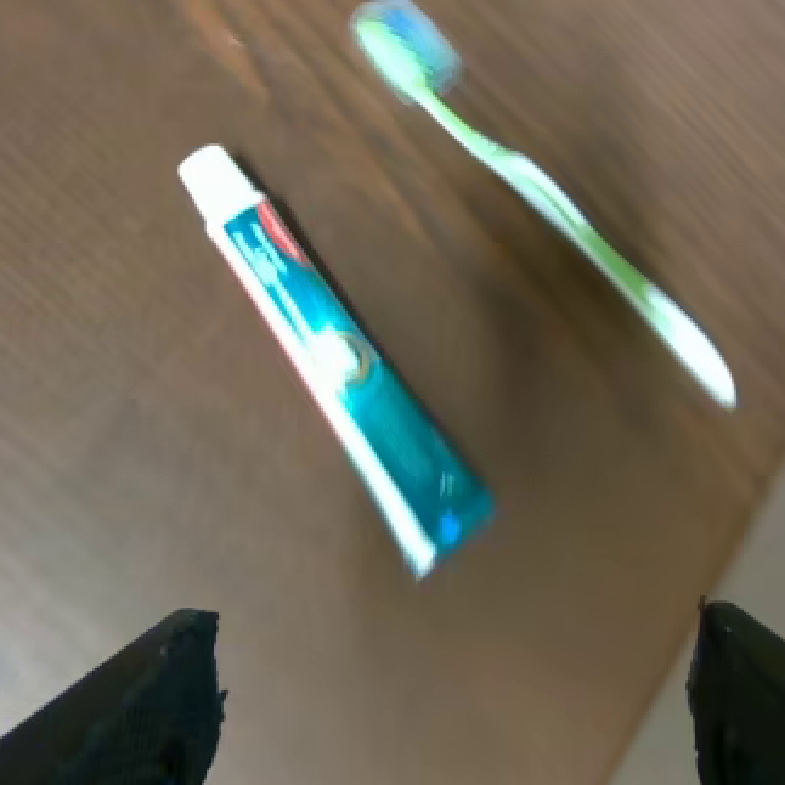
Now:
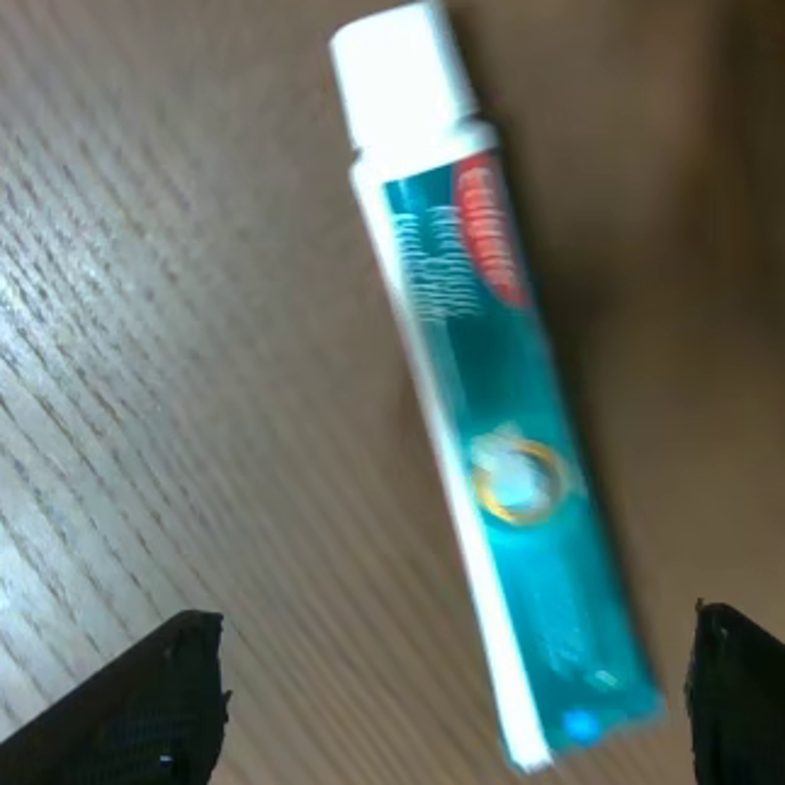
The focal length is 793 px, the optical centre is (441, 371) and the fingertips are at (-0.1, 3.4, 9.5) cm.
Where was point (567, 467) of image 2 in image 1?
[367, 346]
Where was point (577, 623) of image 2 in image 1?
[413, 446]
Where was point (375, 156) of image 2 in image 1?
[213, 218]
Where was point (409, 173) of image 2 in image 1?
[233, 217]
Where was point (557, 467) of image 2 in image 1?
[359, 345]
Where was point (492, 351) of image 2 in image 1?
[301, 289]
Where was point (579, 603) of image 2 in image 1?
[408, 430]
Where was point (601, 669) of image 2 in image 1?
[443, 479]
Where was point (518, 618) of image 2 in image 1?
[380, 450]
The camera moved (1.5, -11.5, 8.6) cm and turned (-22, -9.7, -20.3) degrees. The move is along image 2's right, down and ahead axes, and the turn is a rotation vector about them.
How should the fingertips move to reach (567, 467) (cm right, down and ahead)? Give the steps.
Same point in image 1: (367, 346)
Lens distortion: small
With the camera's turn undone = (367, 346) rotated by (22, 9.7, 20.3) degrees = (572, 25)
Parallax in y = 25 - 467 = -442 px
Pixels from centre = 25 - 371 = -346 px
Depth = (focal length · move down - pixels from centre · move ahead) / parallax = (793 · (-11.5) - (-346) · 8.6) / (-442) = (-9119.5 - (-2975.6)) / (-442) = -6143.9 / (-442) = 13.9 cm
Right of the camera = (x - centre x) · depth / focal length = (567 - 441) · 13.9 / 793 = 2.2 cm
Down from the camera = (y - centre y) · depth / focal length = (467 - 371) · 13.9 / 793 = 1.7 cm
Offset = (right, down, depth) - fingertips = (2.2, 1.7, 13.9) - (-0.1, 3.4, 9.5) = (2.3, -1.7, 4.4) cm
Between the fingers? no
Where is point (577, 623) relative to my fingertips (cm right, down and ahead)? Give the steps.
Same point in image 1: (413, 446)
Lens distortion: small
With the camera's turn undone = (413, 446) rotated by (22, 9.7, 20.3) degrees = (579, 149)
Parallax in y = 149 - 623 = -474 px
Pixels from centre = 149 - 371 = -222 px
Depth = (focal length · move down - pixels from centre · move ahead) / parallax = (793 · (-11.5) - (-222) · 8.6) / (-474) = (-9119.5 - (-1909.2)) / (-474) = -7210.3 / (-474) = 15.2 cm
Right of the camera = (x - centre x) · depth / focal length = (577 - 441) · 15.2 / 793 = 2.6 cm
Down from the camera = (y - centre y) · depth / focal length = (623 - 371) · 15.2 / 793 = 4.8 cm
Offset = (right, down, depth) - fingertips = (2.6, 4.8, 15.2) - (-0.1, 3.4, 9.5) = (2.7, 1.4, 5.7) cm
Between the fingers? no
